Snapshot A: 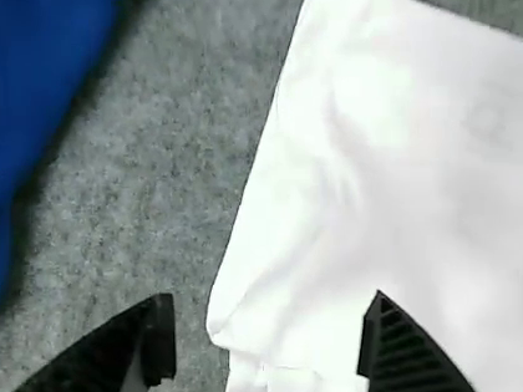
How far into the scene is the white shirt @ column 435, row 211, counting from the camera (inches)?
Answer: 8.0in
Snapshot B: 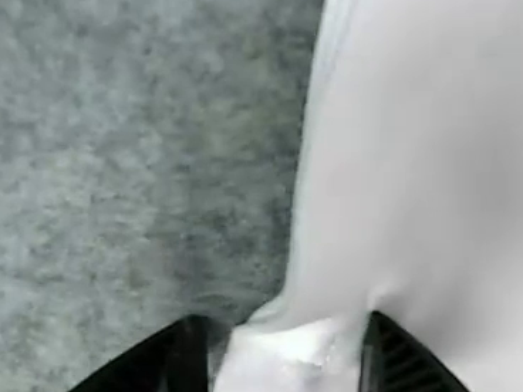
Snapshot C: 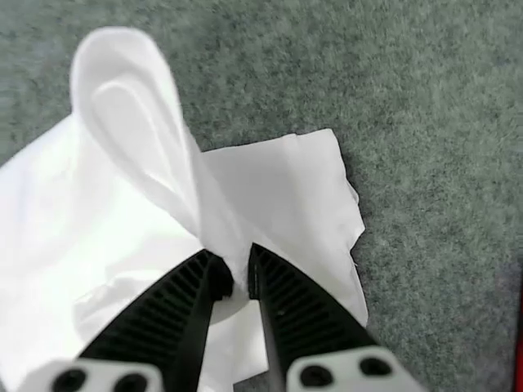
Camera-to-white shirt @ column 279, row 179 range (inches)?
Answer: 7.6in
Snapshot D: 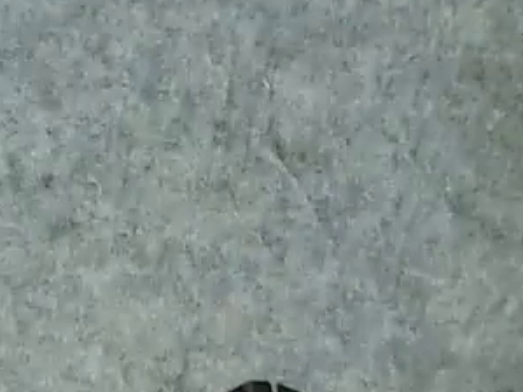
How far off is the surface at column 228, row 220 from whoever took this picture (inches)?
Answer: 9.2in
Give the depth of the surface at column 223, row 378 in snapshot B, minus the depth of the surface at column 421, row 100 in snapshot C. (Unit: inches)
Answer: -3.6in
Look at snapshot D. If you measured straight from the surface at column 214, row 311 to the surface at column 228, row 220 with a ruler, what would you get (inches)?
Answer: 1.1in
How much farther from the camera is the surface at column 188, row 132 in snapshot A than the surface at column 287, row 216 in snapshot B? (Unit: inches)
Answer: 3.7in
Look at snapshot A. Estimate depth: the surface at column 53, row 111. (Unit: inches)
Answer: 7.0in
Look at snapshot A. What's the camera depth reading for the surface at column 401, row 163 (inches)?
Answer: 7.9in
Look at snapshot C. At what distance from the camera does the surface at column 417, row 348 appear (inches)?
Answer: 8.3in
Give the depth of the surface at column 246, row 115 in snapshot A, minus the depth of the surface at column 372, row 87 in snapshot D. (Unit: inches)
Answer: -1.3in
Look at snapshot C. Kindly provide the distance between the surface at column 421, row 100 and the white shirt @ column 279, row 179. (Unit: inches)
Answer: 3.8in
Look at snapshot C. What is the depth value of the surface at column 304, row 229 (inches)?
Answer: 7.6in
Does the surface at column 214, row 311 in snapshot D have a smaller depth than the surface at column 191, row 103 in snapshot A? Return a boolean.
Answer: false
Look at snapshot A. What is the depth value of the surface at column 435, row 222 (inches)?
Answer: 8.0in
